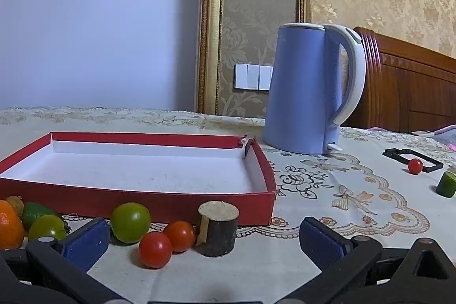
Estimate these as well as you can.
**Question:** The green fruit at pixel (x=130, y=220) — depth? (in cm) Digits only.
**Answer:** 23.2

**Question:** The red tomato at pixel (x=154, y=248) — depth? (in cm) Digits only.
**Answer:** 20.8

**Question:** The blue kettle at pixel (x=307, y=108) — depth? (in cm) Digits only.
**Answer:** 49.0

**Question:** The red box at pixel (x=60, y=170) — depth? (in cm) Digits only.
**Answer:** 37.4

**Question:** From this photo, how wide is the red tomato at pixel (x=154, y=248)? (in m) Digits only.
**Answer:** 0.025

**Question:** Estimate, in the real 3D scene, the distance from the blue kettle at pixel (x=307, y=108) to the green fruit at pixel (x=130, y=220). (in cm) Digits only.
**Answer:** 37.6

